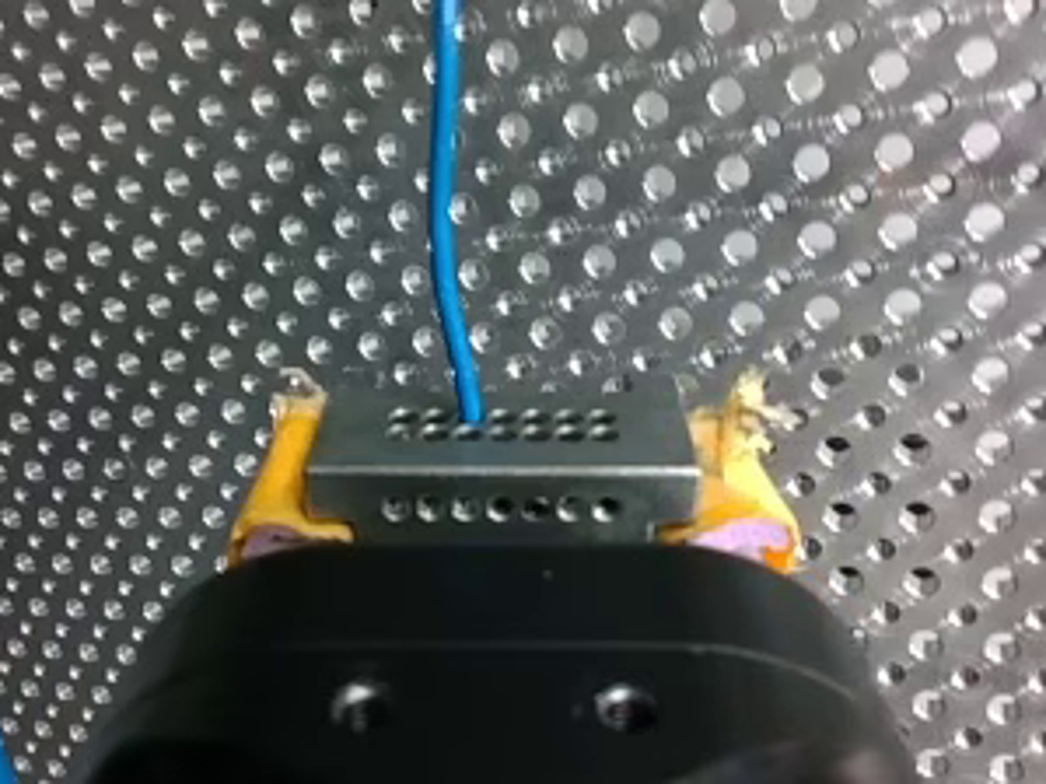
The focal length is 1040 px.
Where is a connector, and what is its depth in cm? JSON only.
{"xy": [495, 491], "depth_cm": 11.1}
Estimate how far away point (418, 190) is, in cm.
31.5
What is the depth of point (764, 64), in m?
0.27
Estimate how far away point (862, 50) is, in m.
0.26
